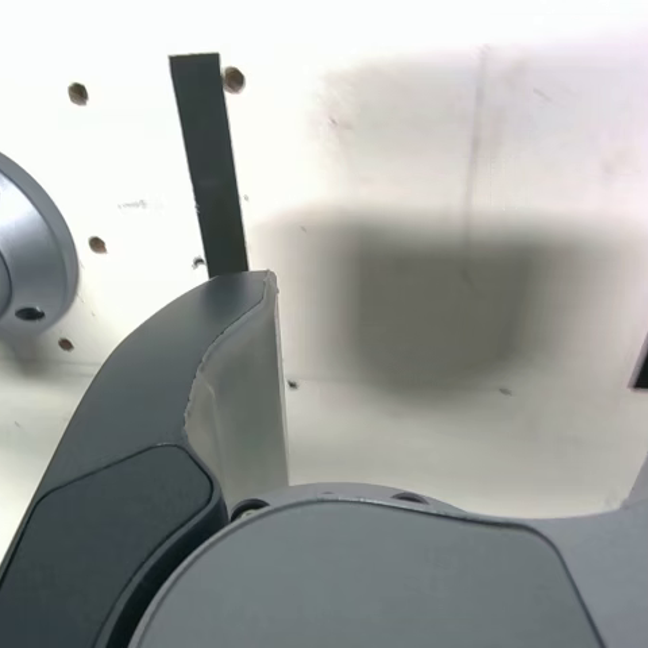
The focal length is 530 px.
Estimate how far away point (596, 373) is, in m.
0.234
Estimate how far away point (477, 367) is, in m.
0.245
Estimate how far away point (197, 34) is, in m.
0.188
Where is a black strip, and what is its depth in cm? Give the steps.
Location: (211, 164)
Edges: (188, 167), (233, 160)
Apparent size = sqrt((233 - 188)^2 + (167 - 160)^2) = 46 px
True size ≈ 1.9 cm
Distance = focal length * true size / apparent size = 530 * 1.9 / 46 = 21.9 cm
